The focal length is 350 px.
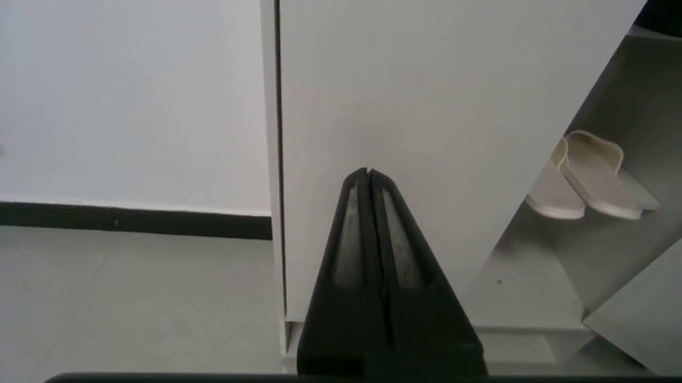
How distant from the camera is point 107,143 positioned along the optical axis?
2.038 ft

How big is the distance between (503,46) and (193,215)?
653mm

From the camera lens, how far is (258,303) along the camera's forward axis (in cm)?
66.8

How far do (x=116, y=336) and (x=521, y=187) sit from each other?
0.68 metres

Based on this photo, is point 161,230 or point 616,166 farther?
point 161,230

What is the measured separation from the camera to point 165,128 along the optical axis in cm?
60.1

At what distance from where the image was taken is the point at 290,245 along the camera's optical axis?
1.210 ft

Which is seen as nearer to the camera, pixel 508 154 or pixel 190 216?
pixel 508 154

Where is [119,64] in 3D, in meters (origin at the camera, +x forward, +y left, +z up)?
(0.529, 0.333, 0.199)

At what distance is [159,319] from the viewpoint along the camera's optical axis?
635 mm

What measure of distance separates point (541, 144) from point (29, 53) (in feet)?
2.27

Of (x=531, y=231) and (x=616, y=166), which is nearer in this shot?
(x=616, y=166)

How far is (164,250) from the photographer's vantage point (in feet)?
2.39

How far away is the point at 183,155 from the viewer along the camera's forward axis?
2.092ft

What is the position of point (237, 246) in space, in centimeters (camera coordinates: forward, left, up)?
(75.0, 22.0, -10.8)

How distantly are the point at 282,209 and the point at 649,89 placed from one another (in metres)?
0.53

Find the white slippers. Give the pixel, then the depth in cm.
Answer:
[591, 176], 45.8 cm

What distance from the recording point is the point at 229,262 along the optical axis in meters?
0.72
